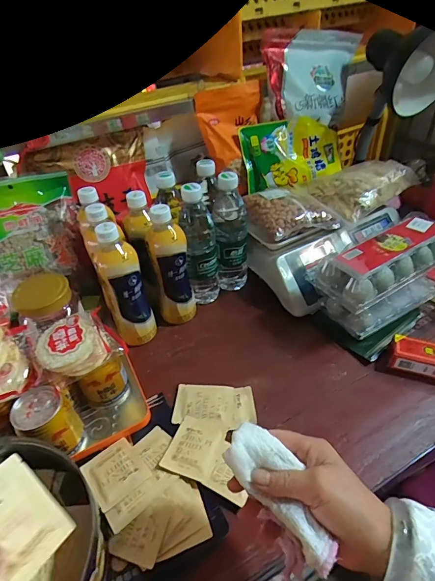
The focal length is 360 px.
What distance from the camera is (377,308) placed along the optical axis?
0.518 m

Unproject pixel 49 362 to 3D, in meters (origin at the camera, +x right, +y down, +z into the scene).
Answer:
(-0.194, 0.082, 0.411)

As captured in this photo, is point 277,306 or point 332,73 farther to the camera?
point 332,73

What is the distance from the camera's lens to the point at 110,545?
0.365 m

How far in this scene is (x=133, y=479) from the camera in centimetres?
40.2

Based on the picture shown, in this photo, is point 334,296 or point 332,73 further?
point 332,73

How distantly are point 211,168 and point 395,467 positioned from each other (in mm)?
489

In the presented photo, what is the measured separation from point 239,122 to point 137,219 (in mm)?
301

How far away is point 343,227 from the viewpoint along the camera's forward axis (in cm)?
59.6

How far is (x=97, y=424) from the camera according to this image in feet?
1.578

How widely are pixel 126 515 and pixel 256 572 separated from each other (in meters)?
0.145

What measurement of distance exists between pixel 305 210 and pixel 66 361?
0.414 m

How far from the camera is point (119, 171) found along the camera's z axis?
631 millimetres

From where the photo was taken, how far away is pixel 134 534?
0.366 m

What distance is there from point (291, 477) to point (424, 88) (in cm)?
67.8

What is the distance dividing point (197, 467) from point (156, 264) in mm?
276

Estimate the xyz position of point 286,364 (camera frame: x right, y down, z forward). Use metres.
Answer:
(0.102, 0.110, 0.523)

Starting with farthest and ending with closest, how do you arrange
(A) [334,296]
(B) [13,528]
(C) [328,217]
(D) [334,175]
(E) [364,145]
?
(E) [364,145], (D) [334,175], (C) [328,217], (A) [334,296], (B) [13,528]

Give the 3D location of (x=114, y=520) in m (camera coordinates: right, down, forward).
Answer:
(-0.108, 0.241, 0.372)

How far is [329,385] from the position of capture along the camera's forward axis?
496mm

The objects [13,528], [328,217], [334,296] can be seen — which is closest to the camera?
[13,528]

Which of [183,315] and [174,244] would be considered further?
[183,315]

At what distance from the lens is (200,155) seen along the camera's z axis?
2.366 ft
